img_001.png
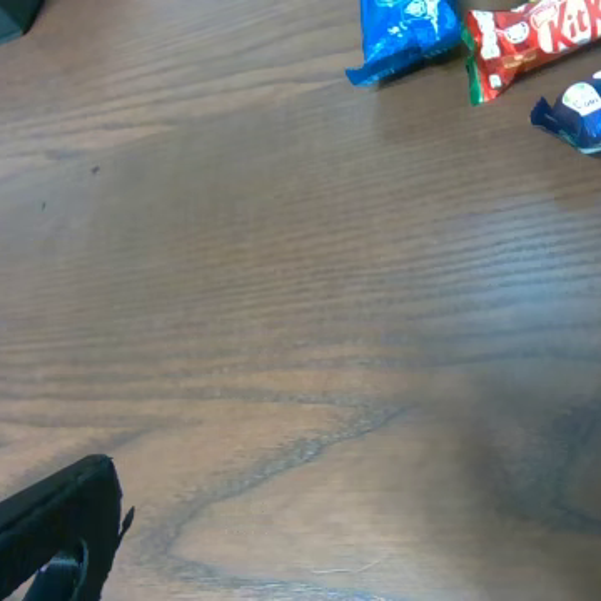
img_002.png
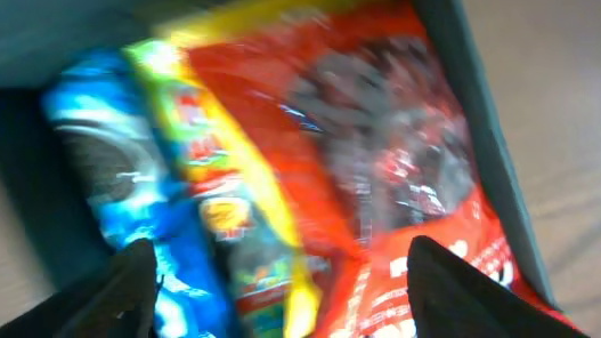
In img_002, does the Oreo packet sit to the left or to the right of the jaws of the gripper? Left
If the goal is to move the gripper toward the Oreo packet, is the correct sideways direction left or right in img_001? Right
